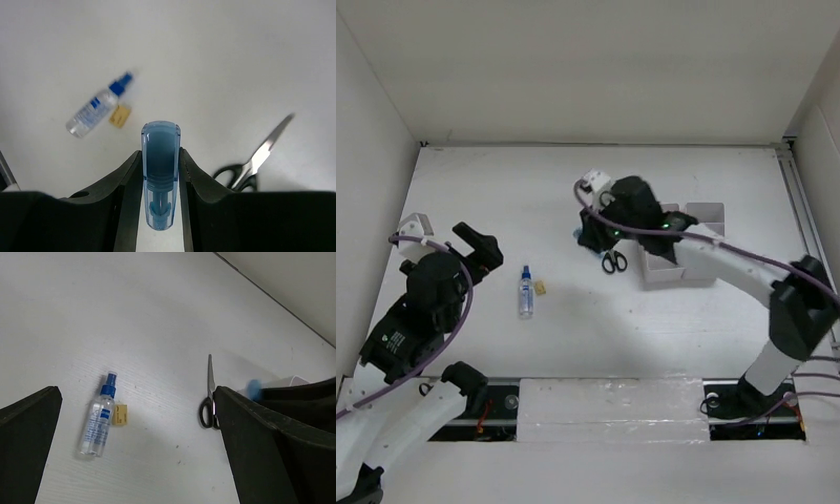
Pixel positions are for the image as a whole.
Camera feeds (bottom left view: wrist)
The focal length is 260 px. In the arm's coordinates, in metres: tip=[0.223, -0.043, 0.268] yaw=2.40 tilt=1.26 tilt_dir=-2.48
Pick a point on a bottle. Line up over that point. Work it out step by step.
Bottle: pixel (97, 423)
Where the gripper would land: (58, 426)
Error right in the picture ≈ 0.050 m
Error up in the picture ≈ 0.003 m
Picture right, in the arm's axes = (cos(yaw), sin(yaw)) = (cos(2.40), sin(2.40)) = (-0.737, 0.675)
Picture up, in the arm's axes = (-sin(yaw), cos(yaw)) = (-0.675, -0.737)
Move = error right * picture right + error up * picture up = 0.050 * (-0.737, 0.675) + 0.003 * (-0.675, -0.737) = (-0.039, 0.032) m
Goal = tip + move = (0.223, -0.043) + (-0.039, 0.032) = (0.184, -0.011) m
Distance to move = sqrt((-0.039)^2 + 0.032^2) = 0.050 m
Lined up before moving (within 0.02 m)? 0.050 >= 0.02, so no
